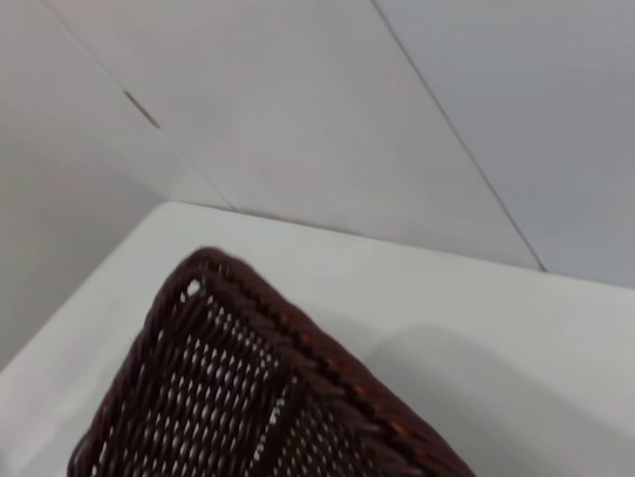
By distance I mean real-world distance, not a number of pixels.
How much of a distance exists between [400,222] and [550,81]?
0.716 feet

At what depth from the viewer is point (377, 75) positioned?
383 millimetres

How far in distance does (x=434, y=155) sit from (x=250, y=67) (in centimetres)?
14.1

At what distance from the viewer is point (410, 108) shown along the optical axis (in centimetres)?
38.8

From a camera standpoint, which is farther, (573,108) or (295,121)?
(295,121)

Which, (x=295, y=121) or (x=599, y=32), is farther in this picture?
(x=295, y=121)

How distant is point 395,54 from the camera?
359mm

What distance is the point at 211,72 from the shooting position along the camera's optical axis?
1.675ft

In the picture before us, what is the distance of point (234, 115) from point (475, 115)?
0.779 feet

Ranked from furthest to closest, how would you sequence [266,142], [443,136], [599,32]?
[266,142] > [443,136] > [599,32]

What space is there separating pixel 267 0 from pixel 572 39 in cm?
17.8

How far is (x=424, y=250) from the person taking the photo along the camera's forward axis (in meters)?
0.53

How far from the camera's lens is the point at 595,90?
29.5 centimetres

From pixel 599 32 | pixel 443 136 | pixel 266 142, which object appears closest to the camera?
pixel 599 32

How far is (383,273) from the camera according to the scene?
541 mm

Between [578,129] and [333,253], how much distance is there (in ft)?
1.01

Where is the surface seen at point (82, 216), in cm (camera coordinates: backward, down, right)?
(-104.8, -3.3, -34.5)

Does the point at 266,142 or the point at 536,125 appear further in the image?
the point at 266,142

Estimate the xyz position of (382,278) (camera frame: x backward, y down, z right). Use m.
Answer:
(-0.539, 0.030, 0.050)

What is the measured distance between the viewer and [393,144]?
43.1cm

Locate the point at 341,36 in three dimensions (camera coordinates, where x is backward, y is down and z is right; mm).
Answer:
(-376, -107, 13)

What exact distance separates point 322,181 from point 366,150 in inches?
3.47

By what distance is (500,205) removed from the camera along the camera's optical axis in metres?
0.41
